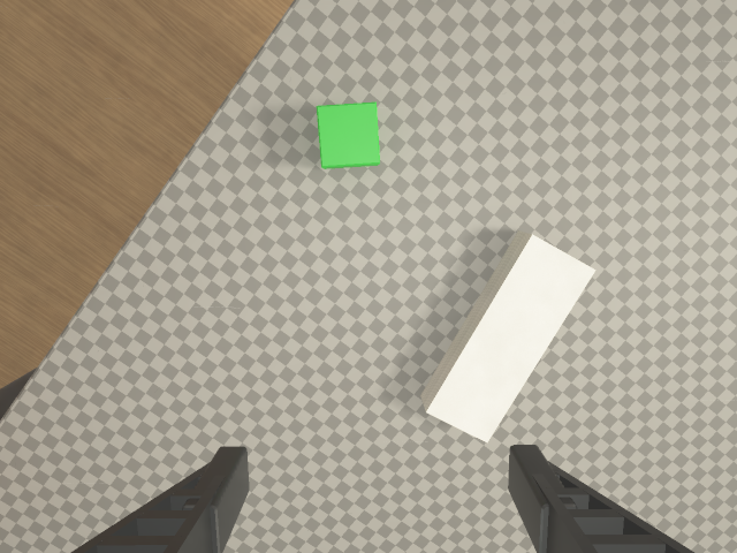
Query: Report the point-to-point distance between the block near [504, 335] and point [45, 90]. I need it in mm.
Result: 1140 mm
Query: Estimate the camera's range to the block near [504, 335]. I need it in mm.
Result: 354 mm
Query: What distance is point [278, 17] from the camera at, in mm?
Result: 1034 mm
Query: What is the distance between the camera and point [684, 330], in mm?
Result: 389 mm
